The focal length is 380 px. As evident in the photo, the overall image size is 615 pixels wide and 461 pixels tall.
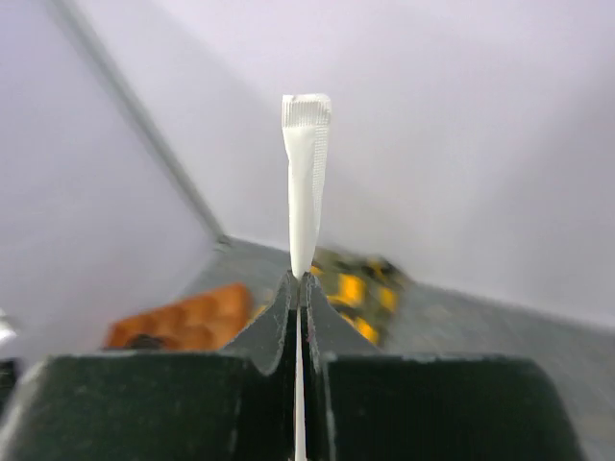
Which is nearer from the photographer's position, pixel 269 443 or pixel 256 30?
pixel 269 443

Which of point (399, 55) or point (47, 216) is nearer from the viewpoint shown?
point (399, 55)

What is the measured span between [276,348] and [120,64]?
3.147ft

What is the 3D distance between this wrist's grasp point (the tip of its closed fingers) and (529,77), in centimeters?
40.1

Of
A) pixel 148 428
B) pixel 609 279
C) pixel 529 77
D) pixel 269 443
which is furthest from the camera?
pixel 609 279

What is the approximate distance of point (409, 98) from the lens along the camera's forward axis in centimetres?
50.3

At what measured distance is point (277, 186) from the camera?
2.679ft

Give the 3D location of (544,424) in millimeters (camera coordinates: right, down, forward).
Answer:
(20, 16, 31)

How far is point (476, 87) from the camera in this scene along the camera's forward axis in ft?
1.458

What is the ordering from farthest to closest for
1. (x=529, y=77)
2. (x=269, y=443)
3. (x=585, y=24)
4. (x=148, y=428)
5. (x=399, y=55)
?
(x=399, y=55) > (x=529, y=77) > (x=585, y=24) > (x=269, y=443) > (x=148, y=428)

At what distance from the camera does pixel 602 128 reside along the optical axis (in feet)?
1.299

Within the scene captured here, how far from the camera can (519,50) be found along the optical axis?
1.289 ft

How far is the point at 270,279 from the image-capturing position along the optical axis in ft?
3.078

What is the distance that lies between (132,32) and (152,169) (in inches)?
11.87

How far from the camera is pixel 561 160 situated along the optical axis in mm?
442

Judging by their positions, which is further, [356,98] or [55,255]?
[55,255]

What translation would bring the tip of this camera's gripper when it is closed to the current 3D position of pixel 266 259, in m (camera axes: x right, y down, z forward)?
(-0.103, 0.055, 0.855)

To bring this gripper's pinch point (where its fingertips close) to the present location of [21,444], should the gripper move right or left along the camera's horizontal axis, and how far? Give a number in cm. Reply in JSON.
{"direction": "left", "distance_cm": 2.1}

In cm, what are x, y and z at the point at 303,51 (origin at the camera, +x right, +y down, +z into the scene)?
(-0.4, -26.3, 54.6)

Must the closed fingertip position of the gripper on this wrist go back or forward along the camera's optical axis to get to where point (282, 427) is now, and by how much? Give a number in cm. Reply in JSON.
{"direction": "back", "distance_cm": 9.0}

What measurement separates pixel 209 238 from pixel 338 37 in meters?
0.717

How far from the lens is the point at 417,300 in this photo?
0.743 m

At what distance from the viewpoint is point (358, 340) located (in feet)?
0.279

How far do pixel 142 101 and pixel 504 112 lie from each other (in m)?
0.783

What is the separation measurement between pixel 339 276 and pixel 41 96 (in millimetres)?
688

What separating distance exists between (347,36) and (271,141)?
0.274 meters

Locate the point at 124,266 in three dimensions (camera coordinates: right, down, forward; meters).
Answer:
(-0.438, 0.085, 0.903)
